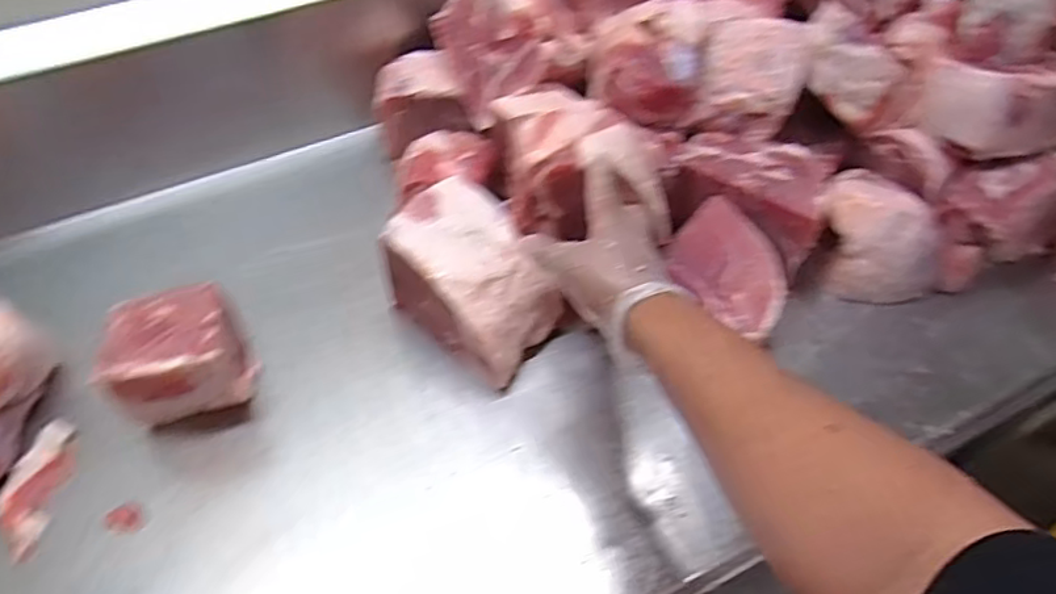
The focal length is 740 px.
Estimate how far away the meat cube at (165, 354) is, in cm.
65.1
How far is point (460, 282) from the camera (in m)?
0.638
